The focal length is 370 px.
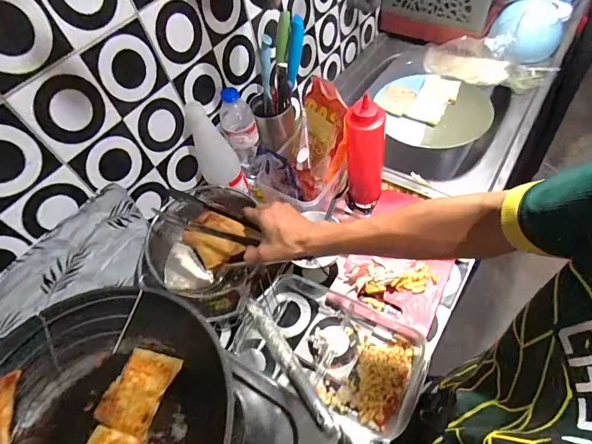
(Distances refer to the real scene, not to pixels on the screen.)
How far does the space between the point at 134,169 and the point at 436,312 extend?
543 mm

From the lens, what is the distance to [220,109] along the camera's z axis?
27.09 inches

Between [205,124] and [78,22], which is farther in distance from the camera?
[205,124]

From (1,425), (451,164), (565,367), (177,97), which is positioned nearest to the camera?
(565,367)

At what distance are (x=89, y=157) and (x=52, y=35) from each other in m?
0.152

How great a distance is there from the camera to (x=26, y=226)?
1.667 ft

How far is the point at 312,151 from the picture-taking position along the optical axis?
2.454 feet

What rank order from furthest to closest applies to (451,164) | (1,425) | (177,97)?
(451,164)
(177,97)
(1,425)

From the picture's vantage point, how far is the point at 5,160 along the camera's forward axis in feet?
1.514

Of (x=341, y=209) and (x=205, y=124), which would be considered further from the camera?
(x=341, y=209)

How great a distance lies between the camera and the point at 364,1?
2.955 ft

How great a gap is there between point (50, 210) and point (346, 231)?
1.307 feet

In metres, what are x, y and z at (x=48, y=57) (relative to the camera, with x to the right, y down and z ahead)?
(-0.280, -0.187, 0.454)

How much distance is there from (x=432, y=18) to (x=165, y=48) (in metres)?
0.791

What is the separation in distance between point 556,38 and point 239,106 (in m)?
0.942

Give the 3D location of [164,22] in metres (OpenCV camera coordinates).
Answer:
(-0.182, -0.279, 0.544)

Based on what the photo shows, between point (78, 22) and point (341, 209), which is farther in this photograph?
point (341, 209)

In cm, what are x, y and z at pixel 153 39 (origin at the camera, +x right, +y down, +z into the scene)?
(-19.5, -25.3, 54.0)

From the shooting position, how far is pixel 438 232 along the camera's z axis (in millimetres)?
410

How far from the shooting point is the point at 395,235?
437mm

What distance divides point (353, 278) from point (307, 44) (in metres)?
0.537

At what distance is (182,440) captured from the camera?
42.6 centimetres

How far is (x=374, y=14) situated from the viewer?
97.5 cm
